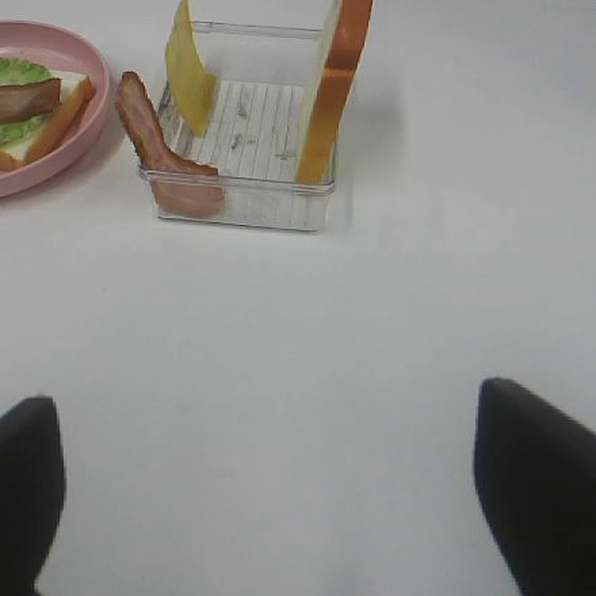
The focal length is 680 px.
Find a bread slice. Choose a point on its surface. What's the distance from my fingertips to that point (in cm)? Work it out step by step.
Where the fingertips would meet: pixel (260, 434), depth: about 12.0 cm
Bread slice: pixel (344, 33), depth: about 40.7 cm
Ahead = object depth - fingertip depth = 40.7 - 12.0 = 28.7 cm
Right of the fingertips: about 5.1 cm
Down from the fingertips: about -16.6 cm
Distance = sqrt(ahead^2 + right^2 + down^2) = sqrt(28.7^2 + 5.1^2 + (-16.6)^2) = 33.5 cm
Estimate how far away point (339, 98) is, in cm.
43.2
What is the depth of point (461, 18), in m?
0.658
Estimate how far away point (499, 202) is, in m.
0.498
